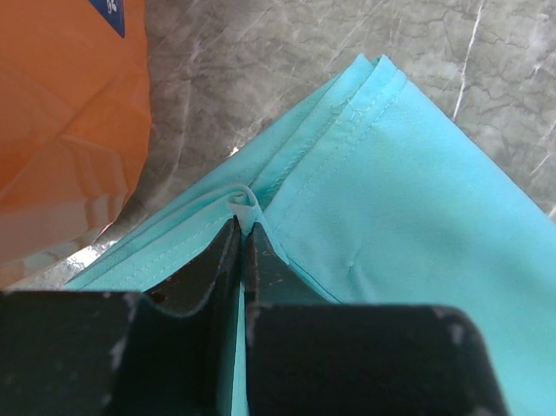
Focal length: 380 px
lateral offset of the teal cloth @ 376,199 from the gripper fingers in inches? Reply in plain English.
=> Compared with the fingertips, the teal cloth @ 376,199 sits off to the side by 2.4 inches to the right.
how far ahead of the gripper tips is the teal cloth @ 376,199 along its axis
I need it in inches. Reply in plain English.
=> The approach depth from the fingertips to the teal cloth @ 376,199 is about 1.3 inches.
